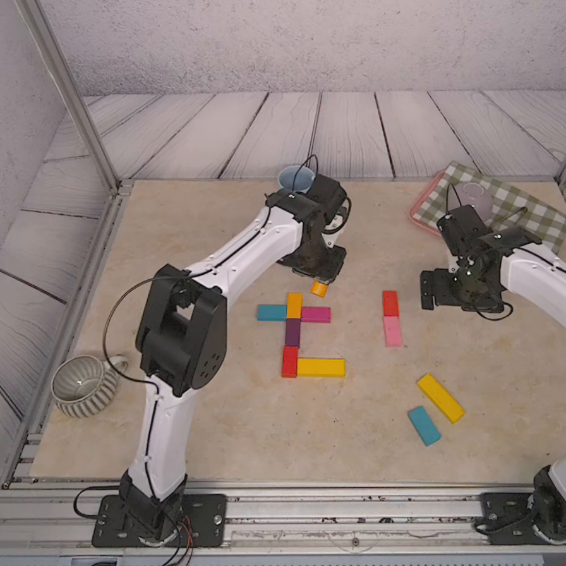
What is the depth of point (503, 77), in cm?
105.2
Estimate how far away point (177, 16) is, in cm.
94.6
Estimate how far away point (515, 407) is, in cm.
86.7
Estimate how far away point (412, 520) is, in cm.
75.7
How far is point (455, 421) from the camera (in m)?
0.847
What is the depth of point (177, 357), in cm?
54.2
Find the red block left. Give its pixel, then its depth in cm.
(289, 354), 93.3 cm
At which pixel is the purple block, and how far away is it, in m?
(292, 325), 0.962 m
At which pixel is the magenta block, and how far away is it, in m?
(311, 314), 0.984 m
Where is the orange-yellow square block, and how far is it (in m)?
(294, 297), 1.005 m
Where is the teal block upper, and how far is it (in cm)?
(266, 311), 98.1 cm
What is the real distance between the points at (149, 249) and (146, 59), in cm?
42.3
